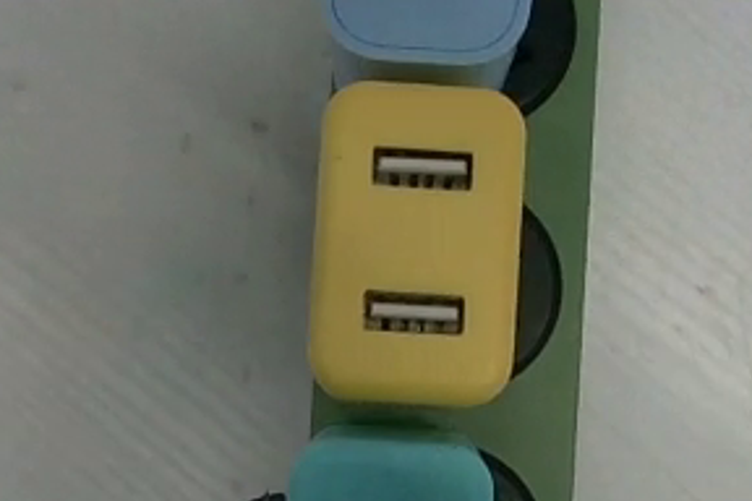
Is the yellow adapter narrow enough to be grasped by fingers that can open only to 40 mm? Yes or no? -> yes
Picture-wise, does getting the yellow adapter to the green power strip require moving it down or up? -> down
Give the horizontal direction the green power strip has to move in to be centred in the image. -> left
